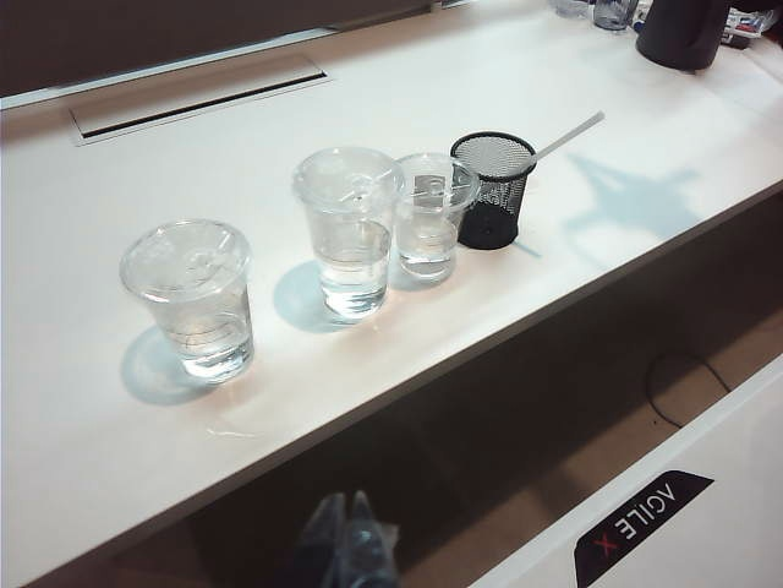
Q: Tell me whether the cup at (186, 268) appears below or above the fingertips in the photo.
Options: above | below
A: above
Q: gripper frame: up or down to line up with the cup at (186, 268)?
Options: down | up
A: down
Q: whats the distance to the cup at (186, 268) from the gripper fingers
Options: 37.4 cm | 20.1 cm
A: 37.4 cm
